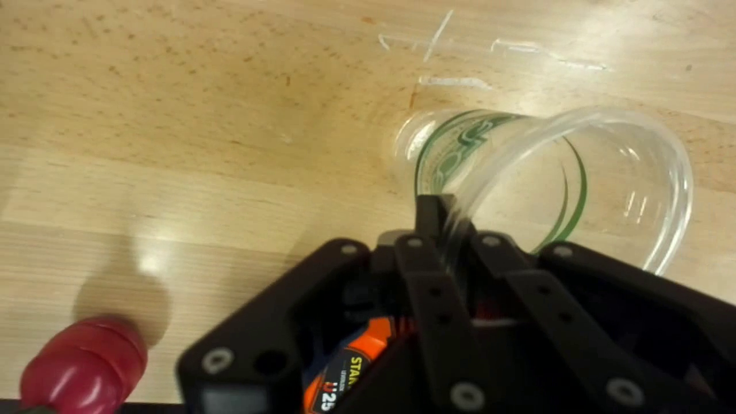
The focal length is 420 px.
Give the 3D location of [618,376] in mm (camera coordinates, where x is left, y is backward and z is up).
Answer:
(-41, -69, -28)

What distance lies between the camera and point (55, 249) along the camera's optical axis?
0.253m

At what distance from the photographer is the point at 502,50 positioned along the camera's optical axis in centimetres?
24.4

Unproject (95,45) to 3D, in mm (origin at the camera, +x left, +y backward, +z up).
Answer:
(142, -219, 85)

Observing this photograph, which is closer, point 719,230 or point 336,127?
point 336,127

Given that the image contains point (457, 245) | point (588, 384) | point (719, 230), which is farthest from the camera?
point (719, 230)

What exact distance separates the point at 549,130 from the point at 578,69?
141mm

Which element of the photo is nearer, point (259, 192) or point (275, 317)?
point (275, 317)

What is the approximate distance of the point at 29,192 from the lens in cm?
24.1

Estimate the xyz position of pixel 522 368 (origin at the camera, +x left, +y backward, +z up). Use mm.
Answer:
(-29, -81, -31)

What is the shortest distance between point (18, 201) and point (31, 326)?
3.34 inches

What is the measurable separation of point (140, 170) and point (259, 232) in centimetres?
7.6

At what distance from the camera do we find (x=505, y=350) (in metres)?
0.085

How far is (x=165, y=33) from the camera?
22.1cm

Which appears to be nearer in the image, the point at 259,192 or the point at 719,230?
the point at 259,192

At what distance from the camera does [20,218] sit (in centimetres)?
24.5

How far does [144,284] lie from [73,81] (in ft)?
0.408

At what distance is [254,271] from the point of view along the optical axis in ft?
0.896

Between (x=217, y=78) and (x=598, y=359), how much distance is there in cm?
22.2

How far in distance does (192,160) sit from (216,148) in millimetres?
16

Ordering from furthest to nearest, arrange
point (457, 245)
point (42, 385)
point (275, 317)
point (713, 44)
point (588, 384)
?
point (713, 44), point (42, 385), point (457, 245), point (275, 317), point (588, 384)

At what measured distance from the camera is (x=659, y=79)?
26.1 centimetres

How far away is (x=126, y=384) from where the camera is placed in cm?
25.0
